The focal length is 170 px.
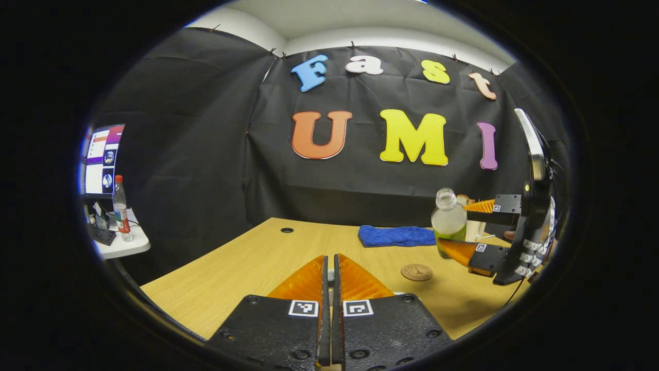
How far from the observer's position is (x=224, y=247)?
401mm

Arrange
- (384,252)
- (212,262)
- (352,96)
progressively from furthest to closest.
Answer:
1. (352,96)
2. (384,252)
3. (212,262)

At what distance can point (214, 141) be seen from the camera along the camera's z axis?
0.648 meters

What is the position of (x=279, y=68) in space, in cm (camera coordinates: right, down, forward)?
(-35.2, -95.6, 80.5)

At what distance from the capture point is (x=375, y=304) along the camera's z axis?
0.063 meters

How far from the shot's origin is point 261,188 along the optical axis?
33.29 inches

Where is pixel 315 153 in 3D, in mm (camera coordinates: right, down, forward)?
(-68, -196, 777)

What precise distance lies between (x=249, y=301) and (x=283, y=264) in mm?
353

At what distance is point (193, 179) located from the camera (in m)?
0.571

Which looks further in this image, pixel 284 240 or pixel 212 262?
pixel 284 240

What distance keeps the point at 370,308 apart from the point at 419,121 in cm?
84.6

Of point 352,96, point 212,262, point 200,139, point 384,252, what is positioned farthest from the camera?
point 352,96

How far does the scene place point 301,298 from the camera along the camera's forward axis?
0.078 metres

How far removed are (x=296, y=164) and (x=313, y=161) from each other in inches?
3.49

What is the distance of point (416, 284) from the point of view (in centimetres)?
28.2

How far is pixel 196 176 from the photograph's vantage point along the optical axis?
0.587 metres

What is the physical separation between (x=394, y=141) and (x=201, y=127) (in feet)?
3.070

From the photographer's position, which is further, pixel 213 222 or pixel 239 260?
pixel 213 222

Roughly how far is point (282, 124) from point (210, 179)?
505 mm

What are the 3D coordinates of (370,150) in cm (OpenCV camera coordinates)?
(18.8, -20.4, 71.9)

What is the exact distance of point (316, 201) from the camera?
2.521 feet

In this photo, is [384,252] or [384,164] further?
[384,164]

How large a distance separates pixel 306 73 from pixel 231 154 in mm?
737
